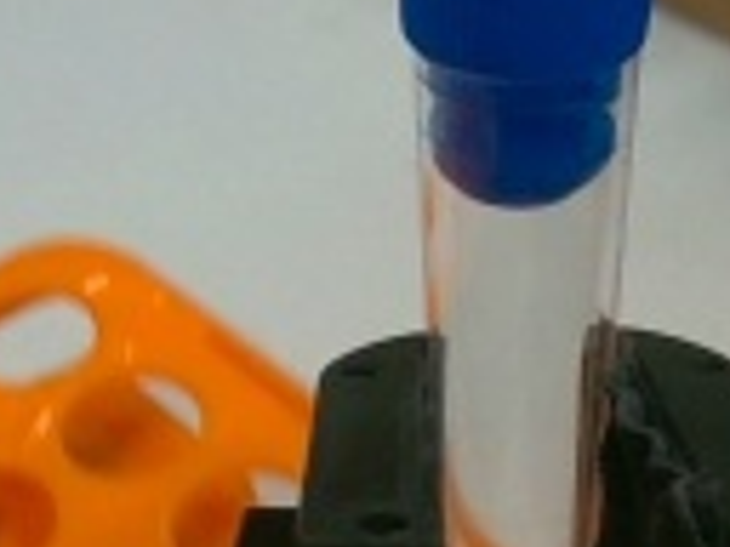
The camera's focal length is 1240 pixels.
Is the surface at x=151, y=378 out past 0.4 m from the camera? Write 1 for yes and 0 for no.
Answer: 0
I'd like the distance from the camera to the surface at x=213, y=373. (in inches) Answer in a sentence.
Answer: Relative to the camera, the surface at x=213, y=373 sits at a depth of 6.5 in.
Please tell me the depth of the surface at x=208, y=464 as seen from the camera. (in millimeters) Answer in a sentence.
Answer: The range from the camera to the surface at x=208, y=464 is 155 mm.
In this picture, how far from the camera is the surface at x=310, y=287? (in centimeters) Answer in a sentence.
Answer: The surface at x=310, y=287 appears at a camera distance of 25.0 cm.
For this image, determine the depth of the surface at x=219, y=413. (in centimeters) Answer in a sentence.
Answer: In camera coordinates, the surface at x=219, y=413 has a depth of 16.0 cm.
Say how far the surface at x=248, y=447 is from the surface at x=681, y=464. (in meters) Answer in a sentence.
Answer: As the crow flies, the surface at x=248, y=447 to the surface at x=681, y=464 is 0.081 m.
